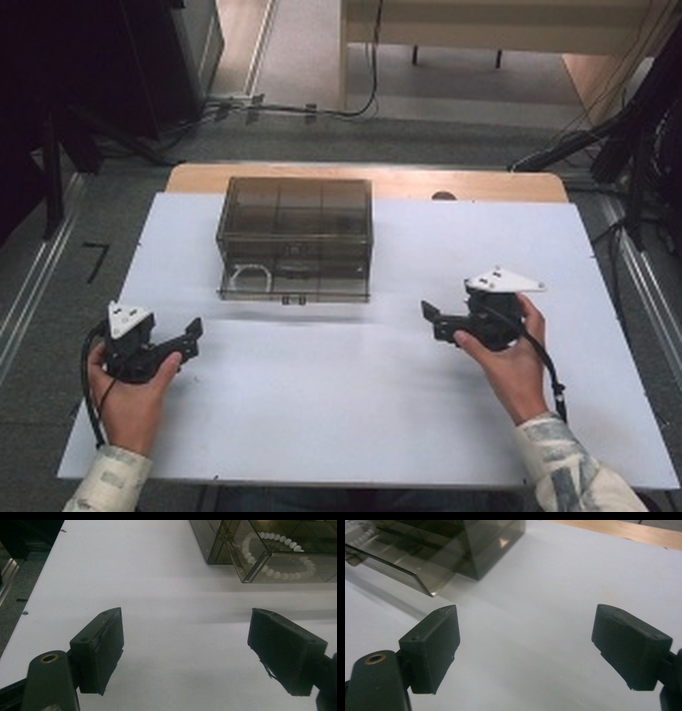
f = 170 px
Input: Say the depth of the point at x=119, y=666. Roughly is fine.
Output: 12cm
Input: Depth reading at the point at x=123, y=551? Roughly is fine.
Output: 21cm
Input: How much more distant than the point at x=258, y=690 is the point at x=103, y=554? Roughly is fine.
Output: 7cm
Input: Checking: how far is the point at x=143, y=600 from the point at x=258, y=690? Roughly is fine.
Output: 12cm
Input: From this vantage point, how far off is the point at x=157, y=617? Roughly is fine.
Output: 15cm
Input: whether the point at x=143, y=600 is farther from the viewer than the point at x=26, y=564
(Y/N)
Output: N
